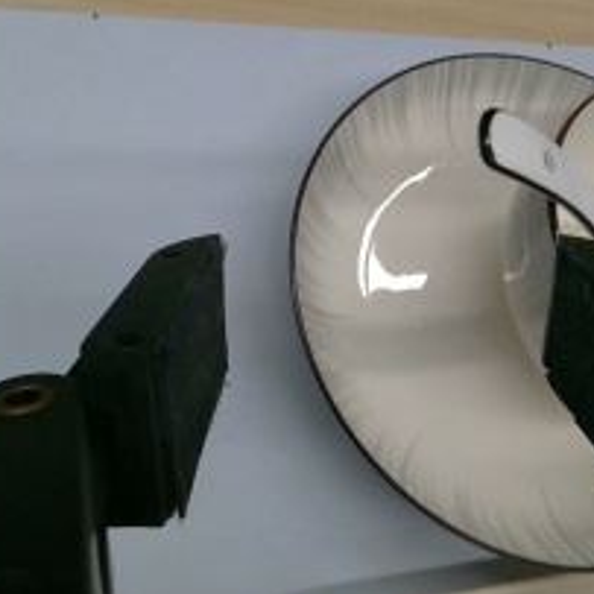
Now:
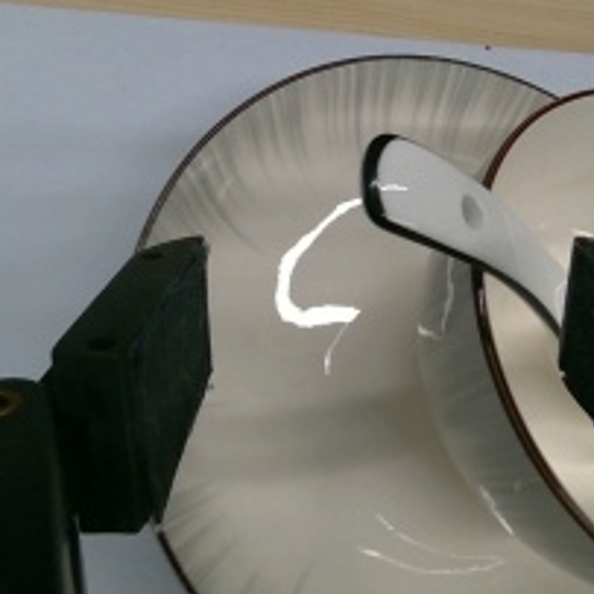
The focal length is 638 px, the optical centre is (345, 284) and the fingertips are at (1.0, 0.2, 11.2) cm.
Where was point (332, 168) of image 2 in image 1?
[427, 143]
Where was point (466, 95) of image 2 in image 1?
[534, 84]
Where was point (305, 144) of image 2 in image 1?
[408, 124]
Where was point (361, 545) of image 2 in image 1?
[458, 423]
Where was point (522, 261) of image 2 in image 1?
[585, 201]
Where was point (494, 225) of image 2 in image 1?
[565, 172]
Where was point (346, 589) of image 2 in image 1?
[448, 451]
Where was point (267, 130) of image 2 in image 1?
[382, 113]
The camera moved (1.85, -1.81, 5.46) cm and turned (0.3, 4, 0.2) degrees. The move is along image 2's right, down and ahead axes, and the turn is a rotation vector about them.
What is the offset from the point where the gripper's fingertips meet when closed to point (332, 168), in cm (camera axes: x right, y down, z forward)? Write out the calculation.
In image 1: (427, 143)
Lens distortion: small
With the camera's turn undone = (427, 143) rotated by (-0.3, -4, -0.2) degrees = (382, 147)
Shift in x = 382 - 332 = 50 px
Pixels from centre = 382 - 345 = 37 px
Depth = (focal length × move right - pixels from centre × move ahead) / shift = (638 × 1.85 - 37 × 5.46) / 50 = (1180.3 - 202.02) / 50 = 978.28 / 50 = 19.6 cm
Right of the camera = (x - centre x) × depth / focal length = (332 - 345) × 19.6 / 638 = -0.4 cm
Down from the camera = (y - centre y) × depth / focal length = (168 - 284) × 19.6 / 638 = -3.6 cm
Offset = (right, down, depth) - fingertips = (-0.4, -3.6, 19.6) - (1.0, 0.2, 11.2) = (-1.4, -3.8, 8.4) cm
Between the fingers? no
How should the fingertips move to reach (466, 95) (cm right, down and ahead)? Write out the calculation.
In image 1: (534, 84)
Lens distortion: small
With the camera's turn undone = (534, 84) rotated by (-0.3, -4, -0.2) degrees = (486, 91)
Shift in x = 486 - 466 = 20 px
Pixels from centre = 486 - 345 = 141 px
Depth = (focal length × move right - pixels from centre × move ahead) / shift = (638 × 1.85 - 141 × 5.46) / 20 = (1180.3 - 769.86) / 20 = 410.44 / 20 = 20.5 cm
Right of the camera = (x - centre x) × depth / focal length = (466 - 345) × 20.5 / 638 = 3.9 cm
Down from the camera = (y - centre y) × depth / focal length = (95 - 284) × 20.5 / 638 = -6.1 cm
Offset = (right, down, depth) - fingertips = (3.9, -6.1, 20.5) - (1.0, 0.2, 11.2) = (2.9, -6.3, 9.3) cm
Between the fingers? no
